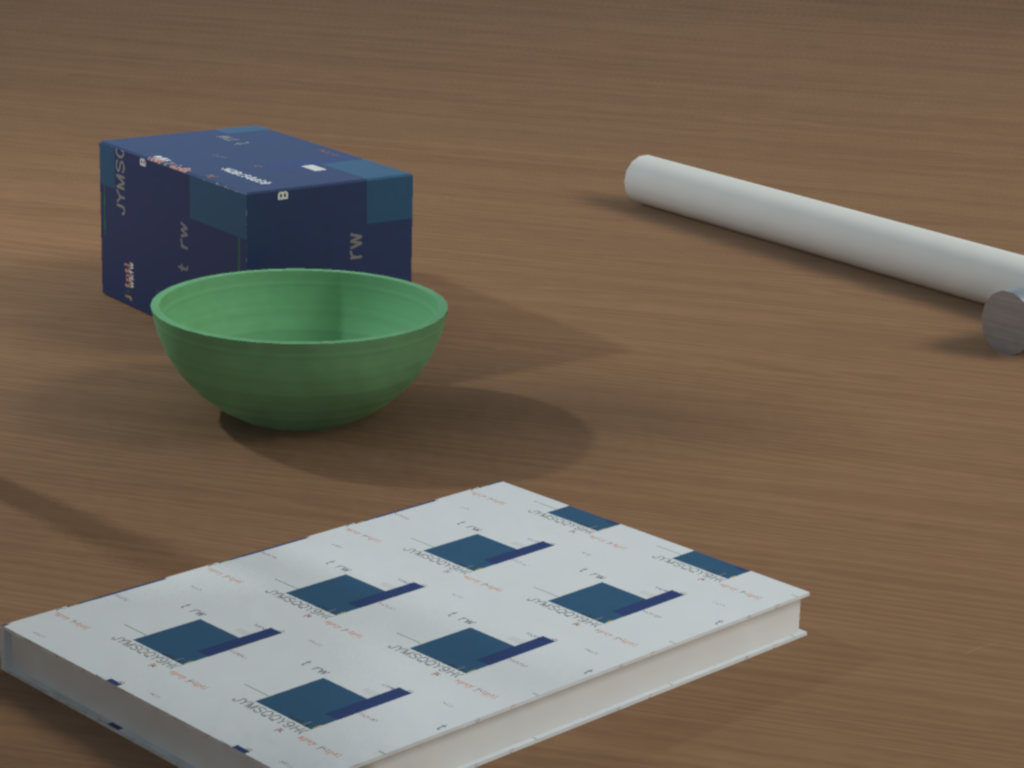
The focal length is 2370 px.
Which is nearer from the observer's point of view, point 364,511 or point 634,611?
point 634,611

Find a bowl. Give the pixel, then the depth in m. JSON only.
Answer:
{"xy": [299, 369], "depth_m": 0.811}

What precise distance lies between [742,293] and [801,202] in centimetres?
9.2

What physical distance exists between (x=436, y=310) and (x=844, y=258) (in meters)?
0.300

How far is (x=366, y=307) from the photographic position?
2.954ft

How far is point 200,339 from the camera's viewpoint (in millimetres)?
816

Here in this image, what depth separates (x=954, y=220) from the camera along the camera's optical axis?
47.74 inches

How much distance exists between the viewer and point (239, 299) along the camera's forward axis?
2.945 ft

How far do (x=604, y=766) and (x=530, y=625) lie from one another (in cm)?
6.3

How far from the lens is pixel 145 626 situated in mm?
635

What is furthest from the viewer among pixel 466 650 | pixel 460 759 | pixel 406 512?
pixel 406 512

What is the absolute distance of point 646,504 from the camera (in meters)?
0.780

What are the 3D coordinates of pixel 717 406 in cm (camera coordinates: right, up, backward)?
(7.7, -0.8, -88.8)

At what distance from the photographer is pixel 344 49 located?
1706 millimetres

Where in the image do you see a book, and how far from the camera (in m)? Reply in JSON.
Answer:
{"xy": [403, 638], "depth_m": 0.632}

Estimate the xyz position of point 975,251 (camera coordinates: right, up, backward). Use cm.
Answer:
(20.3, 5.8, -104.0)

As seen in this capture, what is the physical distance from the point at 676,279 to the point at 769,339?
0.340ft

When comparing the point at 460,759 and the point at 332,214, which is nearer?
the point at 460,759

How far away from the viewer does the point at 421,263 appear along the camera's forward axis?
109.2 cm
